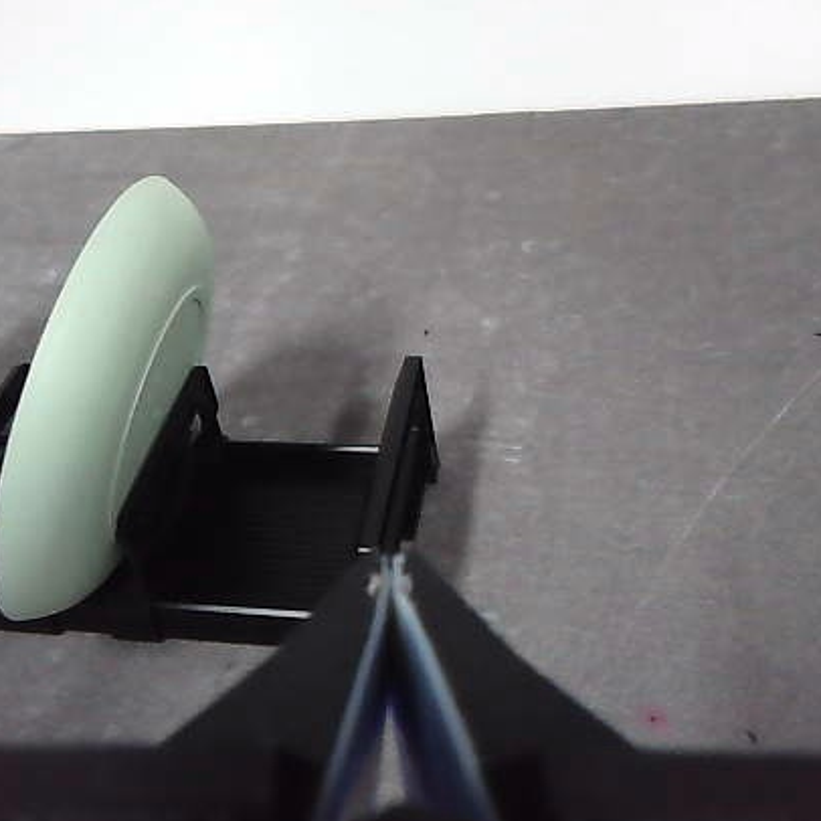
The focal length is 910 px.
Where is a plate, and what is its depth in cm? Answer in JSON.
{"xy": [122, 342], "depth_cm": 32.7}
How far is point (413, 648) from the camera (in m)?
0.102
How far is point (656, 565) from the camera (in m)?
0.424
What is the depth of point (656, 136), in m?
0.705
